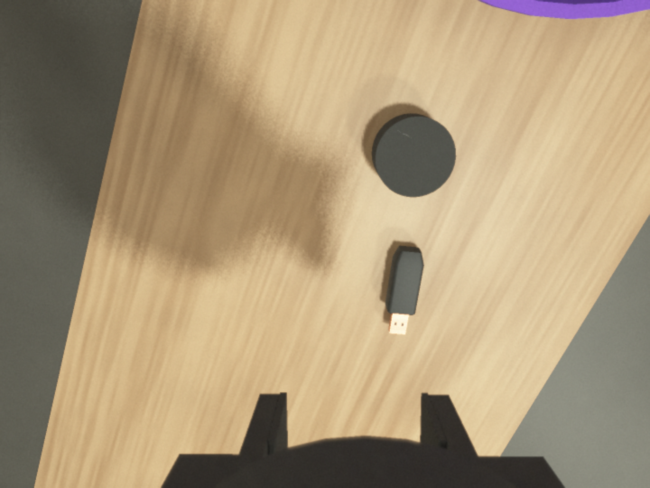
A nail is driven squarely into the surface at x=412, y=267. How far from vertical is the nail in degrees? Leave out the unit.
3

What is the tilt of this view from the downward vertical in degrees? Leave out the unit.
20

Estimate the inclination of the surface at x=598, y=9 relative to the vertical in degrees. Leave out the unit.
90

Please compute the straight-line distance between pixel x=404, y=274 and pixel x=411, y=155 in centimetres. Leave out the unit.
5.7

